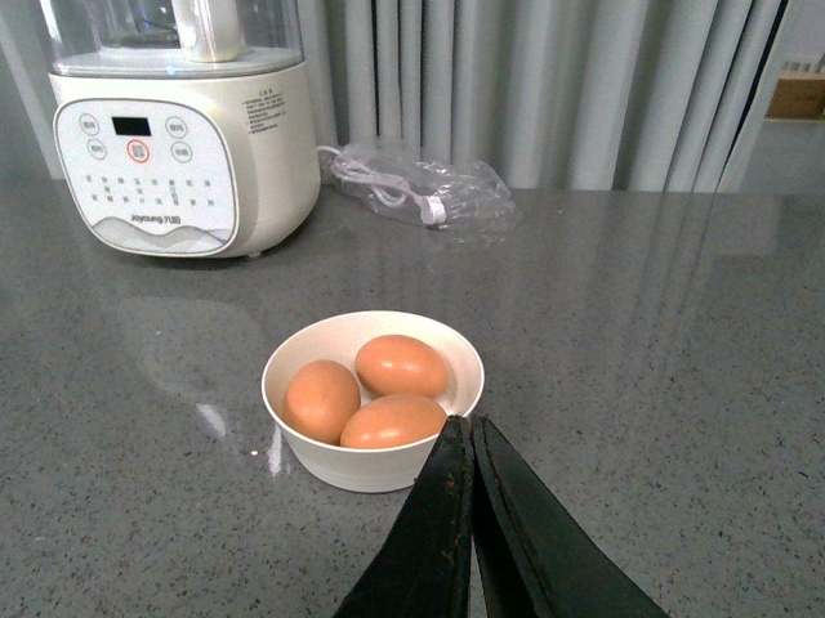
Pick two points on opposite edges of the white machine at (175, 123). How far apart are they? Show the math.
Actual size ≈ 21.4 cm
Edges: (56, 136), (310, 110)
Size in the image = √((310 − 56)² + (136 − 110)²) = 255 px
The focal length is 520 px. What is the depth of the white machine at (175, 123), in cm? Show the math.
Distance = focal length × actual size ÷ size in the image = 520 × 21.4 ÷ 255 = 43.6 cm
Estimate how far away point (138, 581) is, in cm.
22.5
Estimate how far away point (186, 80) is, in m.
0.386
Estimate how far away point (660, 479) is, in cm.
27.6
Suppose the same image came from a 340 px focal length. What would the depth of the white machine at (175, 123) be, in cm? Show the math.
Distance = focal length × actual size ÷ size in the image = 340 × 21.4 ÷ 255 = 28.5 cm
